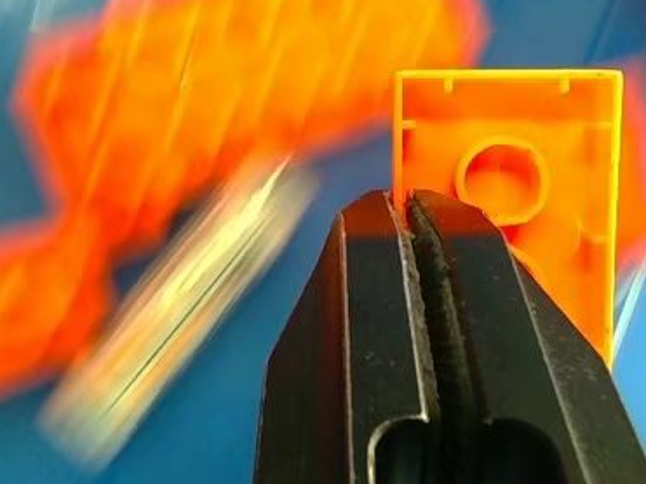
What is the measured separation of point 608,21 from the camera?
157mm

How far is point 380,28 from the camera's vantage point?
4.86 inches

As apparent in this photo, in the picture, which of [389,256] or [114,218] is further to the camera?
[114,218]

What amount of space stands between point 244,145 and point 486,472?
0.073 metres

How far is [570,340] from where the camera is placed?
6.8 centimetres

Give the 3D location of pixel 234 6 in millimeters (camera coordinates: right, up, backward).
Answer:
(-16, 42, -118)

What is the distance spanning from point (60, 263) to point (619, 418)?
0.082 m

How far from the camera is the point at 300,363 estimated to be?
66mm

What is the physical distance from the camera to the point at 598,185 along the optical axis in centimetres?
10.8

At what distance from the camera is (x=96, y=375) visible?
4.59 inches

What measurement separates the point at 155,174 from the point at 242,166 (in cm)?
1.6

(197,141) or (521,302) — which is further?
(197,141)

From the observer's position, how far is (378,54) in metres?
0.123

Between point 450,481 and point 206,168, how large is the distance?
0.070 meters

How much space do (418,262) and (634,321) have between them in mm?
62

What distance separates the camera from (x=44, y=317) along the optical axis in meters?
0.107

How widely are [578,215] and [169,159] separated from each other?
2.61 inches

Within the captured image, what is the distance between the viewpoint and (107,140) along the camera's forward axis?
0.369 feet

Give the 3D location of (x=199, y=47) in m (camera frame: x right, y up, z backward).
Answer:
(-0.021, 0.034, -0.116)

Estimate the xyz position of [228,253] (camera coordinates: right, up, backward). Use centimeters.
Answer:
(-1.7, -0.2, -12.1)
